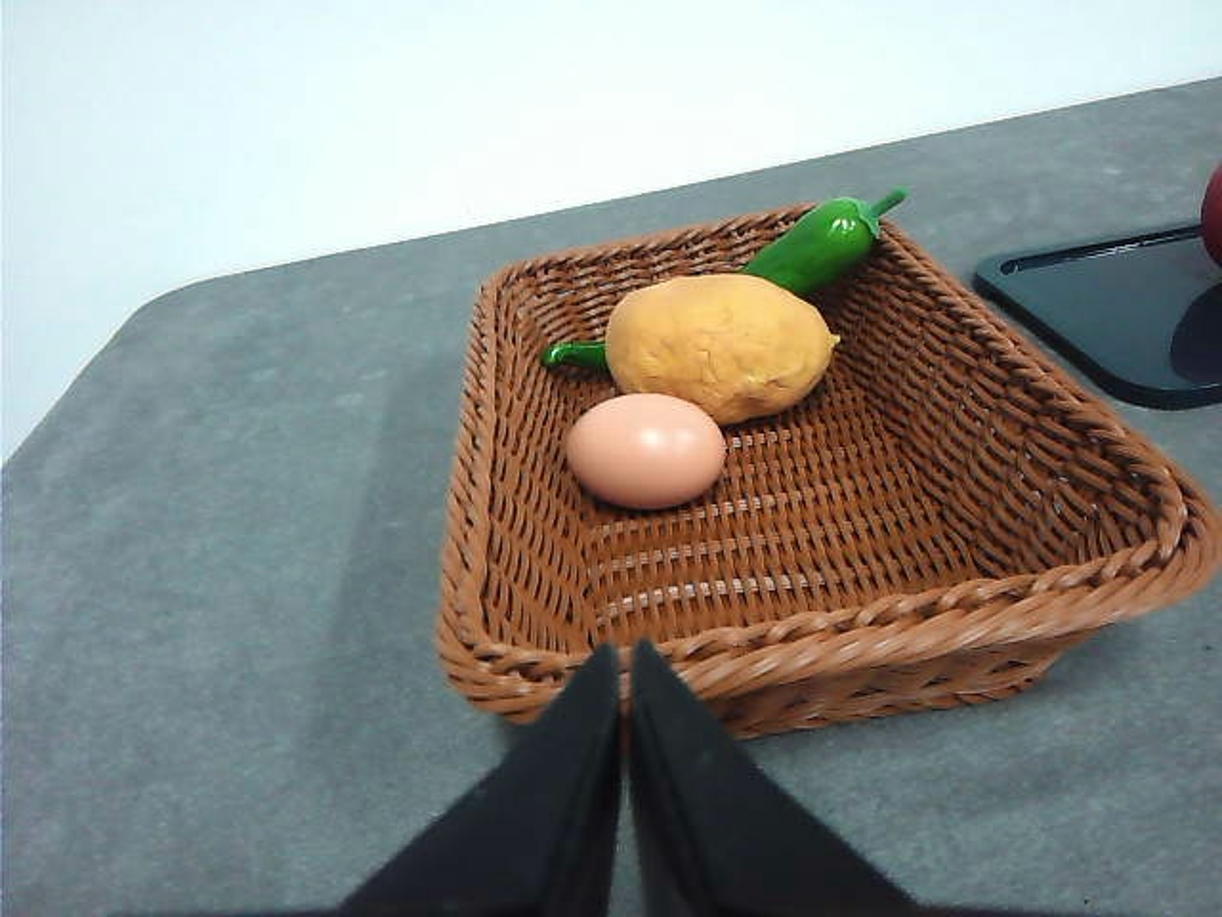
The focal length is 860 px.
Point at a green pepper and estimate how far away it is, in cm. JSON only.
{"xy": [825, 241], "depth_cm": 38.6}
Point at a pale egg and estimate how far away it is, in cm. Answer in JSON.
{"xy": [646, 447], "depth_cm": 31.1}
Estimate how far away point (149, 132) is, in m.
0.633
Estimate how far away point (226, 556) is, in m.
0.370
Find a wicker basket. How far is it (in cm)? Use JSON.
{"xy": [802, 631], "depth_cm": 20.1}
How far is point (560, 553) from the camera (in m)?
0.302
